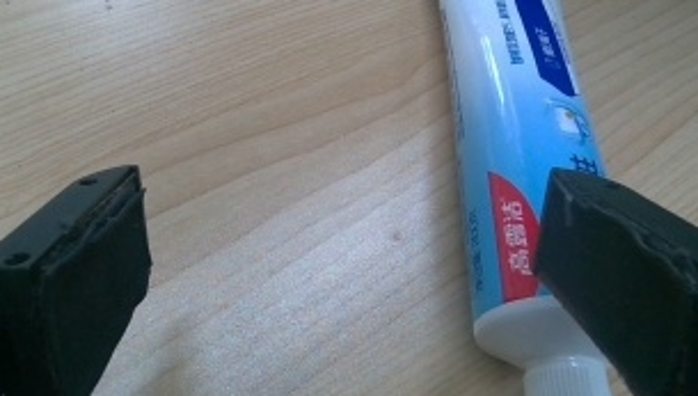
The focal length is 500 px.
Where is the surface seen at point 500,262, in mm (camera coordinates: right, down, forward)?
(36, 15, 121)

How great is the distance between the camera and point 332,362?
0.129 m

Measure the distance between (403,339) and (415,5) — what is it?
14.0 cm

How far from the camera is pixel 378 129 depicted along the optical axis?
172mm

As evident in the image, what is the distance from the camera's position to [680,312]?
0.222 feet

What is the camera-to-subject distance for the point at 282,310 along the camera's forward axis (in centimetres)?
13.4

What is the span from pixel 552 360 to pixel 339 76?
116 mm

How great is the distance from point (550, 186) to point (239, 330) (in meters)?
0.083

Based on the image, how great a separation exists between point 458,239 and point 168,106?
0.340 feet

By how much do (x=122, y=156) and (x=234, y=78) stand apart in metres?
0.048

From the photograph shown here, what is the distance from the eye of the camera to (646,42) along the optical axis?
22.1cm

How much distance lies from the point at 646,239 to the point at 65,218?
87 millimetres

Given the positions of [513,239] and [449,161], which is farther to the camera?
[449,161]

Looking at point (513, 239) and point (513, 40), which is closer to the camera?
point (513, 239)

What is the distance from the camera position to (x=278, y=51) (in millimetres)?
184

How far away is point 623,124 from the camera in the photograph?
19.2 cm

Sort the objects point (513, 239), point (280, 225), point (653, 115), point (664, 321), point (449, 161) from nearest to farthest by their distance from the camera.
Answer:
point (664, 321), point (513, 239), point (280, 225), point (449, 161), point (653, 115)

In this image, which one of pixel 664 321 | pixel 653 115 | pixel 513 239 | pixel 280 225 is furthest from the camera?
pixel 653 115

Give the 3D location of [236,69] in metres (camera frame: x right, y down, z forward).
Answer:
(-0.040, -0.046, 0.176)

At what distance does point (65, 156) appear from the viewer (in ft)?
0.481

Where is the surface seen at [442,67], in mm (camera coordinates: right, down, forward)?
(35, -50, 193)

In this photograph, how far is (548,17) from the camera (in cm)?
17.2
